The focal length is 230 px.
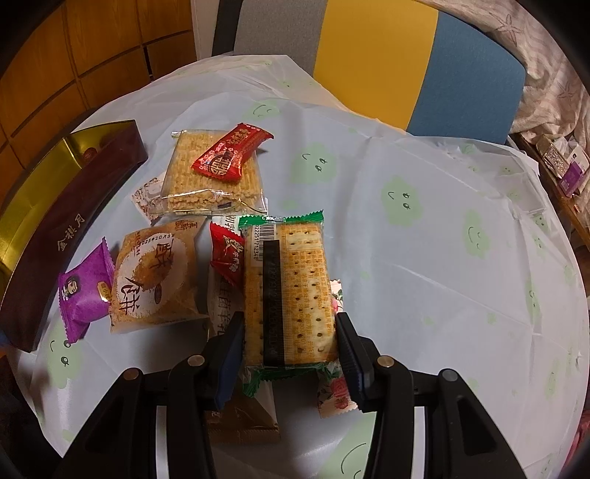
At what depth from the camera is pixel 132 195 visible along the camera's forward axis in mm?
174

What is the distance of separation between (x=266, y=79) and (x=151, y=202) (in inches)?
19.03

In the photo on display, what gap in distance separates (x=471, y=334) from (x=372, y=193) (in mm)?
155

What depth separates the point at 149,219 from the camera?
161 millimetres

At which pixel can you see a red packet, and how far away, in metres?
[231,153], 0.153 metres

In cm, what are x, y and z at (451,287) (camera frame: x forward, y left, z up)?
(15.3, -13.5, -2.5)

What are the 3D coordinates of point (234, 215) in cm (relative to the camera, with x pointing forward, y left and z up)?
(16.5, 4.1, 3.1)

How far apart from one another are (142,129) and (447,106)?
84.5 centimetres

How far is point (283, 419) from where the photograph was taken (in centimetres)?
10.6

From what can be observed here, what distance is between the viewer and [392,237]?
0.569 feet

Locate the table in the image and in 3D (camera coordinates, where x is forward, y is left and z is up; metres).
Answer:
(424,258), at (0.166, -0.113, -0.001)

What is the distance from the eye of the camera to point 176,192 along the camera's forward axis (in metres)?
0.14

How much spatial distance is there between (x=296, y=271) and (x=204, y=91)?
0.43 metres

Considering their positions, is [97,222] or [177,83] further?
[177,83]

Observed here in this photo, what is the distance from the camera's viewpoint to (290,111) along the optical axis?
0.854 ft

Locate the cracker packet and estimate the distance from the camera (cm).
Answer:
(290, 291), 11.3 cm

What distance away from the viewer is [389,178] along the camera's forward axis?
0.21m

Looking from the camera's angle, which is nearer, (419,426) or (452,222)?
(419,426)

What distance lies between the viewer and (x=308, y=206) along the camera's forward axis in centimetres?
18.2

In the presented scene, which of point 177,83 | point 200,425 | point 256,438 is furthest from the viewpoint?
point 177,83
